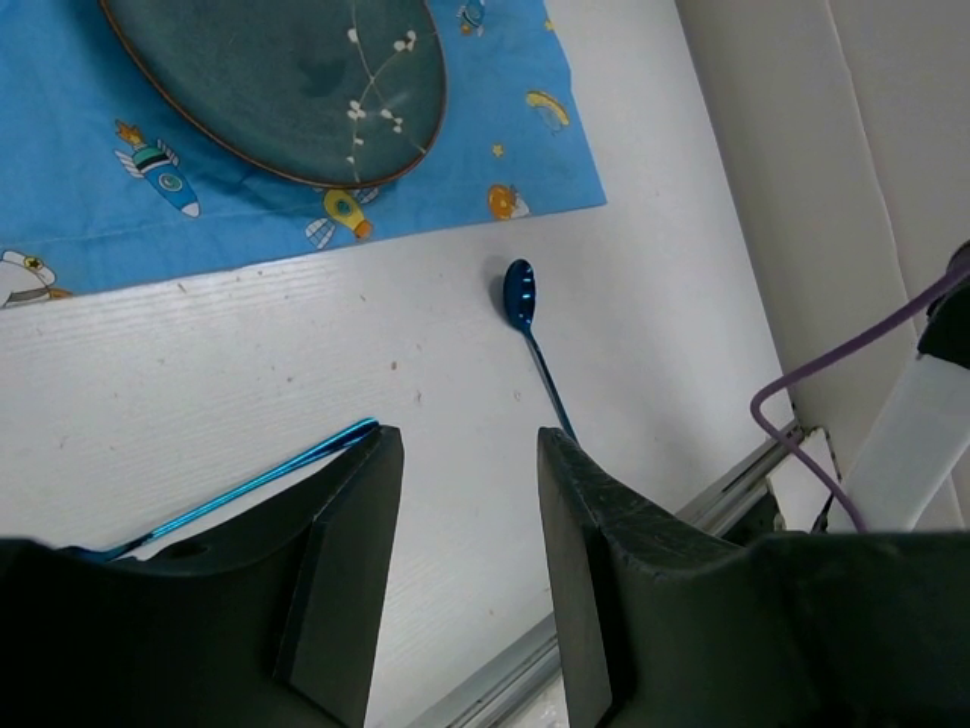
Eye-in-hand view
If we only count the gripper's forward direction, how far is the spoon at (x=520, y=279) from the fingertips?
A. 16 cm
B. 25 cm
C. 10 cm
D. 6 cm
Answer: B
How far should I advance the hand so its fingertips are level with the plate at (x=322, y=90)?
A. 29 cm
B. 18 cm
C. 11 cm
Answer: A
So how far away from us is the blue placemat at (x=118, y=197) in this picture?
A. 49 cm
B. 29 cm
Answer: B
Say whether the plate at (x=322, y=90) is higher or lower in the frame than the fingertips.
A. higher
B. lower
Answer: A
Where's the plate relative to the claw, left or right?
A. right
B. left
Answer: B
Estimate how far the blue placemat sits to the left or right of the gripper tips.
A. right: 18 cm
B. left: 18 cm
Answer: B
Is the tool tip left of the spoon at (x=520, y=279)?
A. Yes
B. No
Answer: A
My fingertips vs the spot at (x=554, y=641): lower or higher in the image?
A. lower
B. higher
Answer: B
